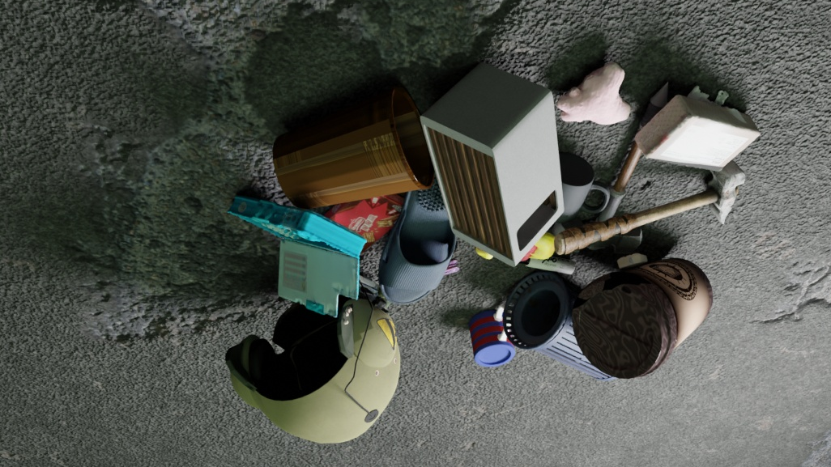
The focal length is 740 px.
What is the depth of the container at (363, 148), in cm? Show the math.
Opposite edges: (274, 173), (423, 134)
True size across the view: about 19.5 cm
Size in the image = sqrt((423 - 274)^2 + (173 - 134)^2) = 154 px
Depth = focal length * true size / size in the image = 740 * 19.5 / 154 = 93.7 cm
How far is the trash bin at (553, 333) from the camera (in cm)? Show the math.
Opposite edges: (546, 271), (593, 377)
True size across the view: about 21.0 cm
Size in the image = sqrt((593 - 546)^2 + (377 - 271)^2) = 116 px
Depth = focal length * true size / size in the image = 740 * 21.0 / 116 = 134.0 cm
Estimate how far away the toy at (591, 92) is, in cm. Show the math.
Opposite edges: (556, 105), (630, 106)
True size across the view: about 9.8 cm
Size in the image = sqrt((630 - 556)^2 + (106 - 105)^2) = 74 px
Depth = focal length * true size / size in the image = 740 * 9.8 / 74 = 98.0 cm
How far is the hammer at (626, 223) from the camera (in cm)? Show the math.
Opposite edges: (556, 254), (745, 177)
True size across the view: about 31.2 cm
Size in the image = sqrt((745 - 556)^2 + (254 - 177)^2) = 204 px
Depth = focal length * true size / size in the image = 740 * 31.2 / 204 = 113.2 cm
